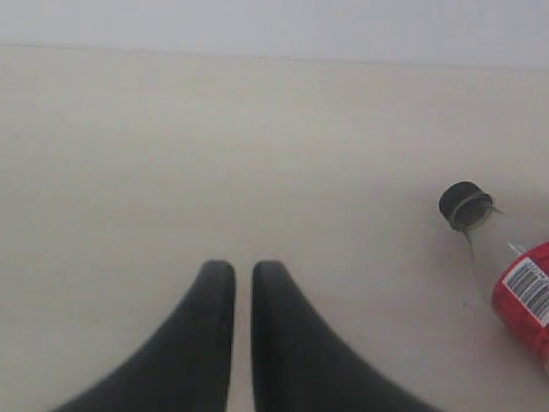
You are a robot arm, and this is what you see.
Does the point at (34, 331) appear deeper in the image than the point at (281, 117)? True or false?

False.

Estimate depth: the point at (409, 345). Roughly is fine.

36 centimetres.

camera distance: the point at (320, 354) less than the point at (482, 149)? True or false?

True.

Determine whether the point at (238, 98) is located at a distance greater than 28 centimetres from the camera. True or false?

True.

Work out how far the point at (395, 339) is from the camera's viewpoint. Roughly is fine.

36 centimetres.

